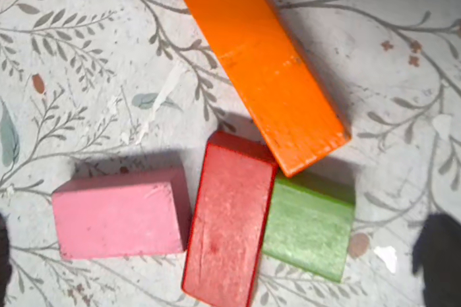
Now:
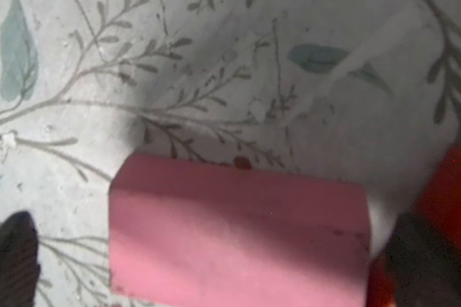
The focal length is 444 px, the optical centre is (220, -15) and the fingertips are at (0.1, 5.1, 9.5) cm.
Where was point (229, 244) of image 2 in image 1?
[110, 211]
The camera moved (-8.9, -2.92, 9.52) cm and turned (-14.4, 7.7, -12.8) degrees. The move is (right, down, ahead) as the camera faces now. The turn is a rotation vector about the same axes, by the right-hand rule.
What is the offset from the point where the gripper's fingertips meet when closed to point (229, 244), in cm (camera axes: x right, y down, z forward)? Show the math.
Same point in image 1: (110, 211)
Lens distortion: small
Corrected for the turn = (110, 211) rotated by (14.4, -7.7, 12.8) degrees = (22, 58)
Shift in x = 22 - 229 = -207 px
Pixels from centre = 22 - 220 = -198 px
Depth = (focal length * move right - pixels from centre * move ahead) / shift = (444 * (-8.9) - (-198) * 9.52) / (-207) = (-3951.6 - (-1884.96)) / (-207) = -2066.64 / (-207) = 10.0 cm
Right of the camera ~ 0.2 cm
Down from the camera ~ 5.5 cm
Offset = (right, down, depth) - fingertips = (0.2, 5.5, 10.0) - (0.1, 5.1, 9.5) = (0.1, 0.4, 0.5) cm
Would closing now pinch that exact spot? yes
